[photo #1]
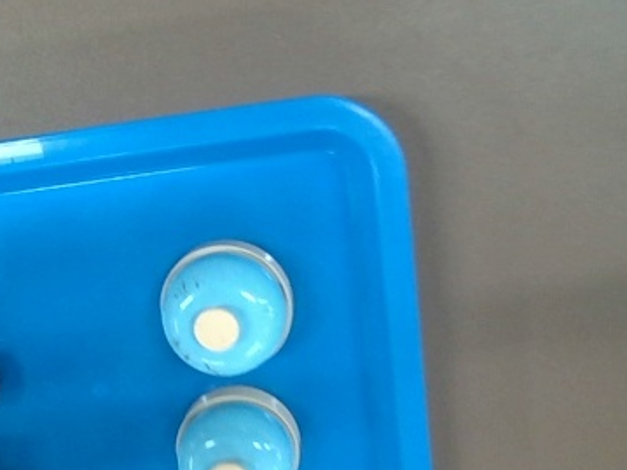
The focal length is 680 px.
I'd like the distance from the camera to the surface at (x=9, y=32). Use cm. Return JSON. {"estimate_cm": 31.9}
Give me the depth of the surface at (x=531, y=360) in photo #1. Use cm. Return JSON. {"estimate_cm": 34.2}
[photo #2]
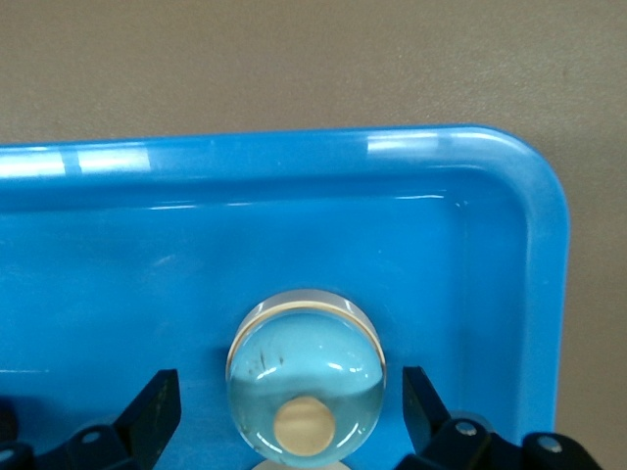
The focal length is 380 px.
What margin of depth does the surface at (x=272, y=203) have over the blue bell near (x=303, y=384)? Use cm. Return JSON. {"estimate_cm": 2.5}
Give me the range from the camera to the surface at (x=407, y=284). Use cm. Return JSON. {"estimate_cm": 15.6}
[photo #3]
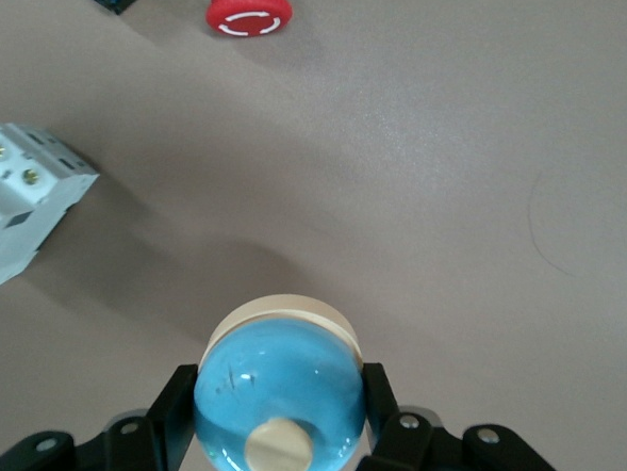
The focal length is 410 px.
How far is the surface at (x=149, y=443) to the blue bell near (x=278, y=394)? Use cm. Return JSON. {"estimate_cm": 3.6}
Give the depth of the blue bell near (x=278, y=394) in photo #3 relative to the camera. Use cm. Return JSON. {"estimate_cm": 12.1}
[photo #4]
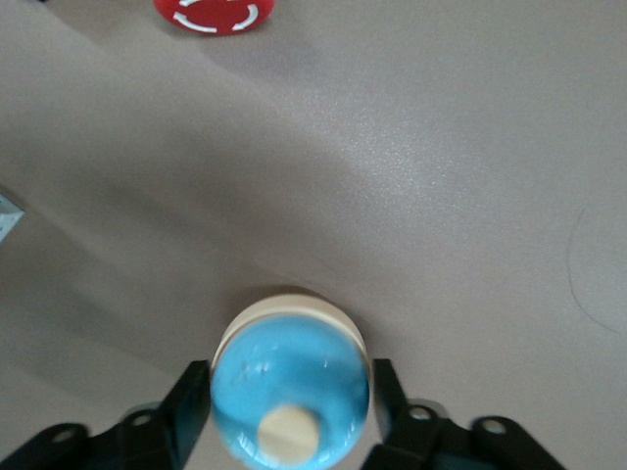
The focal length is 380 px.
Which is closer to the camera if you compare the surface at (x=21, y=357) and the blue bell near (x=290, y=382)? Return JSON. {"estimate": "blue bell near (x=290, y=382)"}
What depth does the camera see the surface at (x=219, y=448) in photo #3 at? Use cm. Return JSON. {"estimate_cm": 12.2}
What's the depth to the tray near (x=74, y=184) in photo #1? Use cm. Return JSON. {"estimate_cm": 32.7}
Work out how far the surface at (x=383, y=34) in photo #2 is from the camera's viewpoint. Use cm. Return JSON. {"estimate_cm": 14.2}
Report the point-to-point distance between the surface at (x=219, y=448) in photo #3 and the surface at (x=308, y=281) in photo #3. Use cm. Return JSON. {"estimate_cm": 11.6}
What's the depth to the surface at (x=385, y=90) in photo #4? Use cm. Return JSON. {"estimate_cm": 15.0}
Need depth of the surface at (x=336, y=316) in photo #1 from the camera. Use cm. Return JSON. {"estimate_cm": 33.8}
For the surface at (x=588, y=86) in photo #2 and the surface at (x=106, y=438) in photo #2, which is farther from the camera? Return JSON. {"estimate": "surface at (x=588, y=86) in photo #2"}
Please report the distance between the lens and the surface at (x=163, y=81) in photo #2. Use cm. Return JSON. {"estimate_cm": 14.4}
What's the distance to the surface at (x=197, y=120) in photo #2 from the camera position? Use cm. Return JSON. {"estimate_cm": 14.7}
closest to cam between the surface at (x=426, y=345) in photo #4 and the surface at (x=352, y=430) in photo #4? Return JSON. {"estimate": "surface at (x=352, y=430) in photo #4"}
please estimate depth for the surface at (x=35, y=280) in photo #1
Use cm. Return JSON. {"estimate_cm": 33.7}
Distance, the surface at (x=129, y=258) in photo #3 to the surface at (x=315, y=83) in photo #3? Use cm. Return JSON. {"estimate_cm": 13.6}
